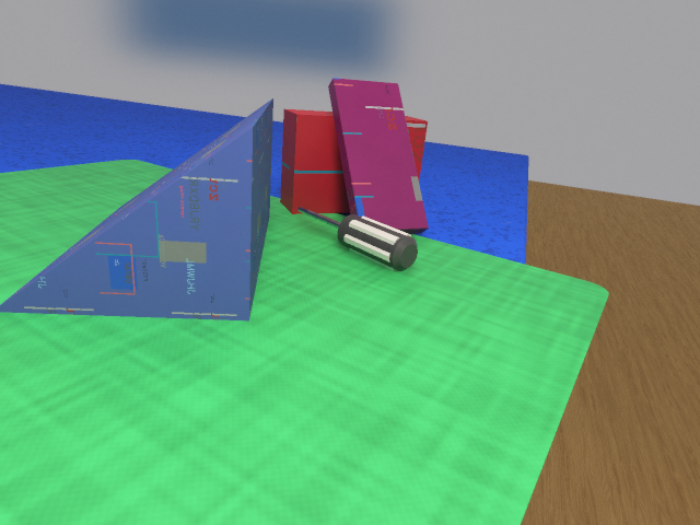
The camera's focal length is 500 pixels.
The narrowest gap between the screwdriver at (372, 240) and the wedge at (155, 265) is 18 millimeters.
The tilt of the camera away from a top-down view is 69°.
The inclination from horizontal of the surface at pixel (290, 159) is 90°.
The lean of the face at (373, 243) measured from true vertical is 23°.
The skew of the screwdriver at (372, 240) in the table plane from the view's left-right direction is 48°.
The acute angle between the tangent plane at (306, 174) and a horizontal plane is 90°.
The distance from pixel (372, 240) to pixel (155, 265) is 115 millimeters.
